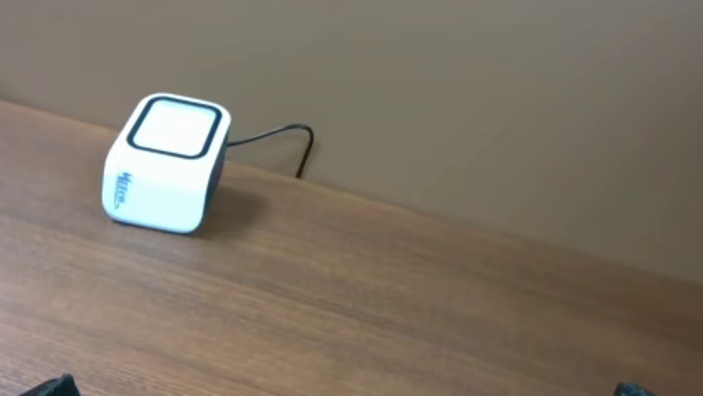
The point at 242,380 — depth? approximately 33.8 centimetres
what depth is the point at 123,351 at approximately 33.9 centimetres
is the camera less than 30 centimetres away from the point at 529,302 no
